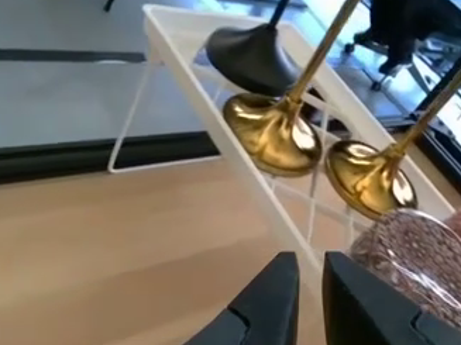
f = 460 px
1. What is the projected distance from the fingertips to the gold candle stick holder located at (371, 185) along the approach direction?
The forward distance from the fingertips along the gripper's pointing direction to the gold candle stick holder located at (371, 185) is 16.1 cm.
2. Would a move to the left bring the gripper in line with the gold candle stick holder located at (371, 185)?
no
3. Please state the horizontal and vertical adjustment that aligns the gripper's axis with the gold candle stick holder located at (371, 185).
Aligning the claw with the gold candle stick holder located at (371, 185) in the gripper frame takes 5.3 cm right and 3.4 cm down.
